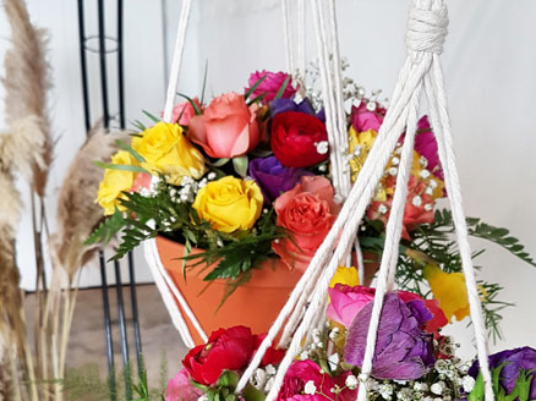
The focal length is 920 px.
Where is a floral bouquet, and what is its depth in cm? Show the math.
Pixel: (278, 188)
Edge pixels: (102, 166), (524, 251)
Apparent size = sqrt((524 - 102)^2 + (251 - 166)^2) = 430 px
Physical size: about 43.3 cm
Depth = focal length * physical size / apparent size = 920 * 43.3 / 430 = 92.6 cm
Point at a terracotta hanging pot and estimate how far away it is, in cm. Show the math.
Pixel: (246, 295)
Edge pixels: (178, 287), (368, 283)
Apparent size = sqrt((368 - 178)^2 + (287 - 283)^2) = 190 px
Physical size: about 19.4 cm
Depth = focal length * physical size / apparent size = 920 * 19.4 / 190 = 93.9 cm
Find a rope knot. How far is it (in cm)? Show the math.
Pixel: (427, 29)
Edge pixels: (417, 51), (437, 6)
Apparent size = sqrt((437 - 417)^2 + (51 - 6)^2) = 49 px
Physical size: about 3.5 cm
Depth = focal length * physical size / apparent size = 920 * 3.5 / 49 = 65.7 cm
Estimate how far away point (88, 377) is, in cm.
90.6
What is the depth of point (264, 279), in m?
0.91
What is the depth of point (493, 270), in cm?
110.4
